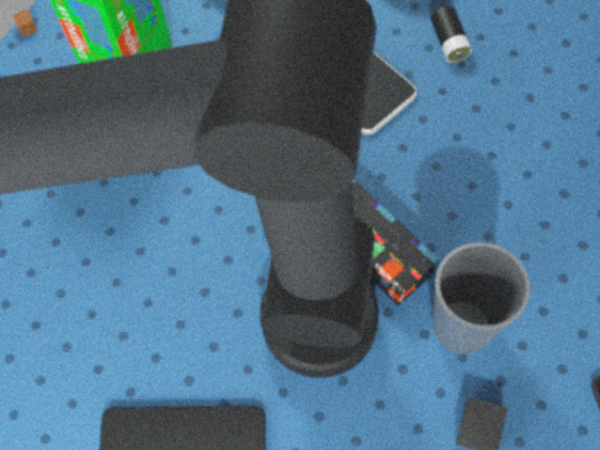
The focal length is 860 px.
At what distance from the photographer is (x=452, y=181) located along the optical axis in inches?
32.56

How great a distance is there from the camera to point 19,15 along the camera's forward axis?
2.954 feet

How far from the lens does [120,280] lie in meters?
0.794

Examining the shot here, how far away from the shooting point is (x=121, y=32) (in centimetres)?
78.0

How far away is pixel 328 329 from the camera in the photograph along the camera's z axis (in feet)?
2.109

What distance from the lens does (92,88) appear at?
412mm

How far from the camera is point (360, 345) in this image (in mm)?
728

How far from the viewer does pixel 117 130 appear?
0.410 meters

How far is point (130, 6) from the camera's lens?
0.777 meters
